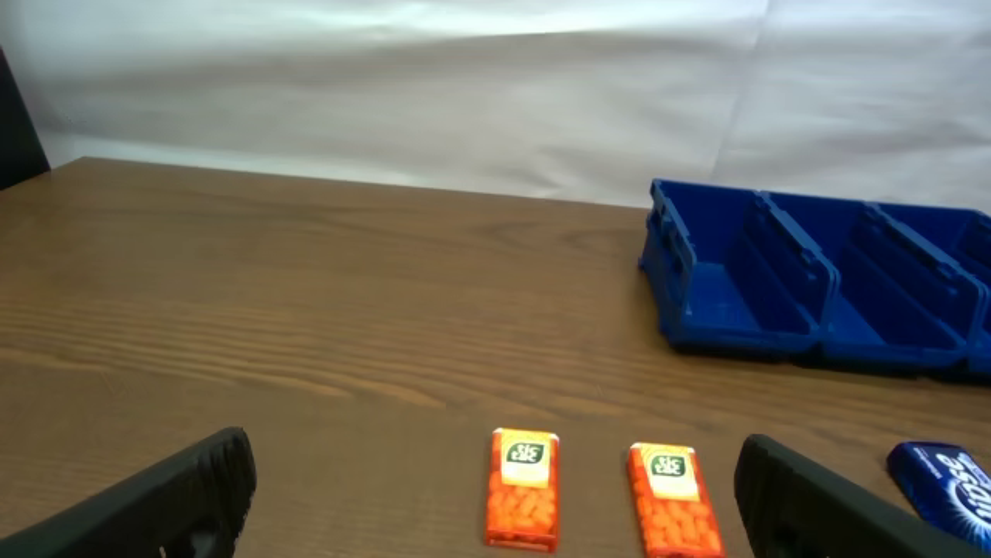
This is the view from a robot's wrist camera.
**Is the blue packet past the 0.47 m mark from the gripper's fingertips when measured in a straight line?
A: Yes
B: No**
B

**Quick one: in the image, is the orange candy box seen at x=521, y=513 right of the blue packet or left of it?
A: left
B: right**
A

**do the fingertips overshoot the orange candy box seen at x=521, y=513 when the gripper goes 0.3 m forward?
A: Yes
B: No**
A

